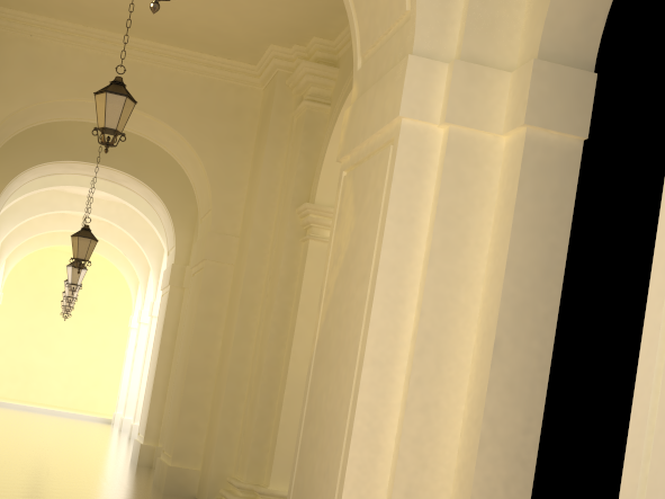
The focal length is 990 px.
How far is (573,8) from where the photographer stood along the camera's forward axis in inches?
264

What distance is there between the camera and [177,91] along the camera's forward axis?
1507cm

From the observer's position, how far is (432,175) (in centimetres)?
679

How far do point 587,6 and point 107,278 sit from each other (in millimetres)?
35675

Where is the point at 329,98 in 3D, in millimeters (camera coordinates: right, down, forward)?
(-64, -2051, 13849)

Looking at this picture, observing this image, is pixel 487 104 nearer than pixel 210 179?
Yes

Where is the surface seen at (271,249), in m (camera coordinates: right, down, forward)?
(-0.87, 0.01, 14.00)

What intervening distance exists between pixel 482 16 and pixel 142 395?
22.4 meters

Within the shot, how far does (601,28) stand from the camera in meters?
6.76

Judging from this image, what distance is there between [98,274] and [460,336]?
1396 inches

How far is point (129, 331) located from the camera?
3521 centimetres

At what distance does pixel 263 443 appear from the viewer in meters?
13.0

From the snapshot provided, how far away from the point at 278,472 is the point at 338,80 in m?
5.31

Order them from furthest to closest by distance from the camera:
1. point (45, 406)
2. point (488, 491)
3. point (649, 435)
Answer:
point (45, 406)
point (488, 491)
point (649, 435)

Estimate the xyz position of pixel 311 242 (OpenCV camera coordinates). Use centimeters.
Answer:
(-29, -8, 1316)

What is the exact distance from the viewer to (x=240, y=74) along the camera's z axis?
15.3m

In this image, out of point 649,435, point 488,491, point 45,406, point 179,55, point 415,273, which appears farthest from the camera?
point 45,406

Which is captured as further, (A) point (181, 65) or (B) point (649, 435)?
(A) point (181, 65)

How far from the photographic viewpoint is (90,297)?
132 feet

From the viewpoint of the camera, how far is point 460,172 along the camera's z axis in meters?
6.74

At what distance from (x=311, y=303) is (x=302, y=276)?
0.39 m

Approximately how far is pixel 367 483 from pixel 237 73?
9925 millimetres

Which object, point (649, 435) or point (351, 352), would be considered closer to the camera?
point (649, 435)
